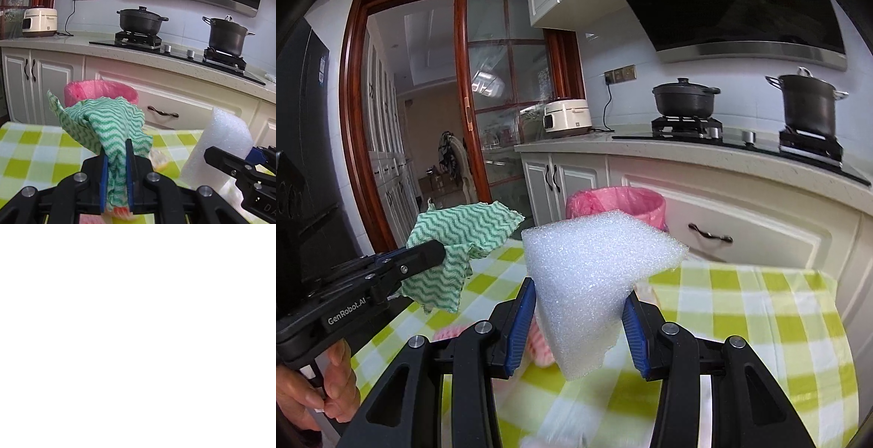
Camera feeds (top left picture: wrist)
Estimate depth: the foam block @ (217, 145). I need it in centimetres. 15.8 centimetres.
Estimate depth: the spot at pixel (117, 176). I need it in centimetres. 10.9 centimetres.
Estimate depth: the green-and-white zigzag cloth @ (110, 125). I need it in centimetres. 11.3 centimetres.
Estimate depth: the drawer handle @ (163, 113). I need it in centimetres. 65.6 centimetres.
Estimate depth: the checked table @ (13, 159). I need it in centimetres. 29.9 centimetres.
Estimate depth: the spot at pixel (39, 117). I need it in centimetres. 95.0 centimetres.
